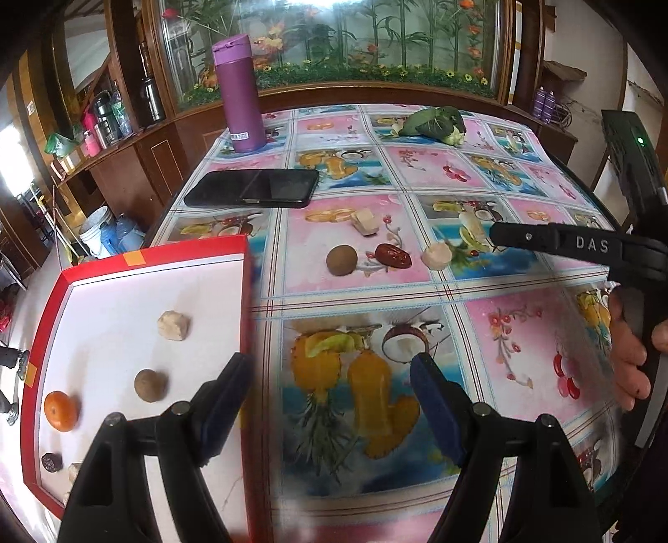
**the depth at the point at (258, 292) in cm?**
20.7cm.

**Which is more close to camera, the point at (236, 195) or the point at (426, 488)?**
The point at (426, 488).

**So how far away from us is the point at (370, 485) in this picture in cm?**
11.7cm.

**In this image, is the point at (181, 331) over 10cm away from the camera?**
Yep.

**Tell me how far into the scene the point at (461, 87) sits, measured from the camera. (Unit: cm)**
91.0cm.

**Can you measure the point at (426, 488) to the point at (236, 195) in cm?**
32.9cm.

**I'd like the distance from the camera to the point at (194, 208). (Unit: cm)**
28.7cm.

